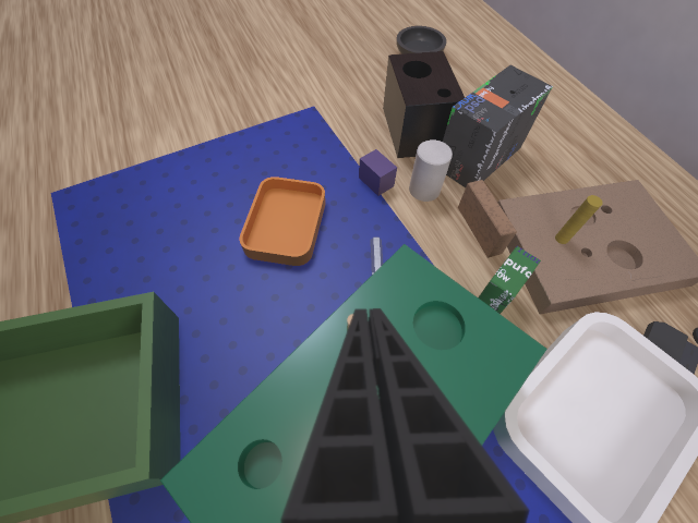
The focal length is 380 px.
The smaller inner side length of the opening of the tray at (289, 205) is 0.06 m.
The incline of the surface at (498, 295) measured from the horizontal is 90°.
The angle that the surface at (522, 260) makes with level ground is 0°.
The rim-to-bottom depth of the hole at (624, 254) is 0.01 m.
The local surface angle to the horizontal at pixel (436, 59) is 0°.
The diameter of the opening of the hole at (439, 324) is 0.03 m.
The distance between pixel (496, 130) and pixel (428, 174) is 0.06 m.
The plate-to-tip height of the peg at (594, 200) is 0.05 m.
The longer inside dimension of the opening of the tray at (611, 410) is 0.11 m.
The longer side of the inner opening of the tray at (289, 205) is 0.08 m.
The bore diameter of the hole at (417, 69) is 0.03 m.
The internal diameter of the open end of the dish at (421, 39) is 0.05 m.
